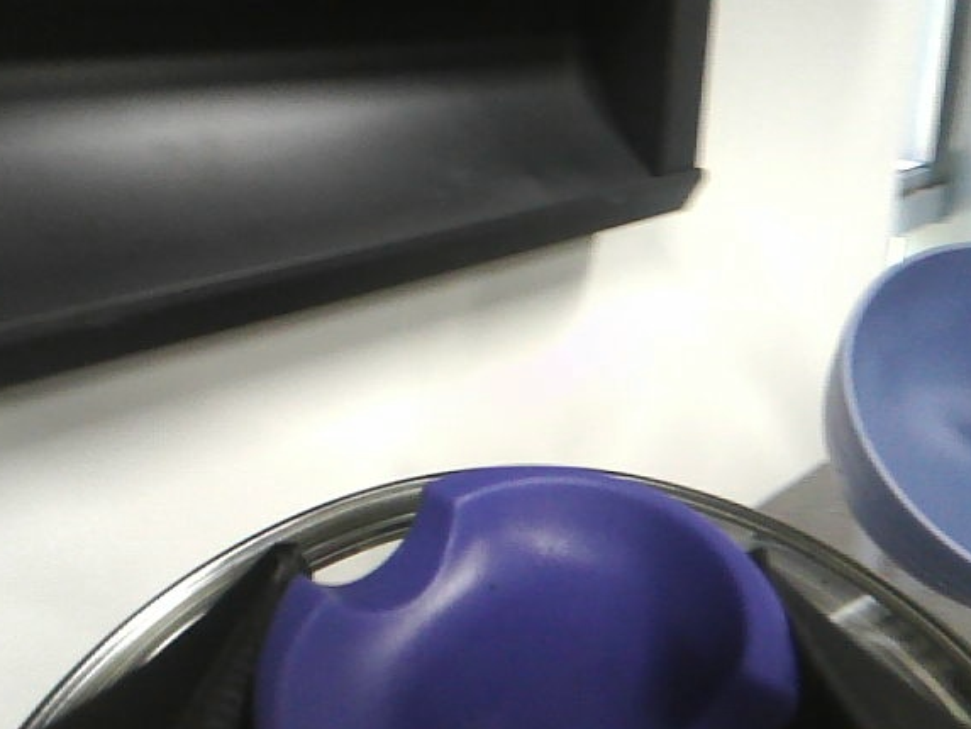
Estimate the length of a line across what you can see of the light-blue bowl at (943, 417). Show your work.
Physical size: about 12.8 cm
Edges: (943, 250), (943, 592)
Size in pixels = 592 - 250 = 342 px
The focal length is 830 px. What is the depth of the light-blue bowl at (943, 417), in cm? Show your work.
Distance from the camera = focal length * physical size / size in pixels = 830 * 12.8 / 342 = 31.1 cm
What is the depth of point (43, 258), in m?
0.285
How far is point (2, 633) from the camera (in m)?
0.341
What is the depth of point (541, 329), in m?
0.514
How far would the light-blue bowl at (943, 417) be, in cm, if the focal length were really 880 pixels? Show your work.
Distance from the camera = focal length * physical size / size in pixels = 880 * 12.8 / 342 = 32.9 cm
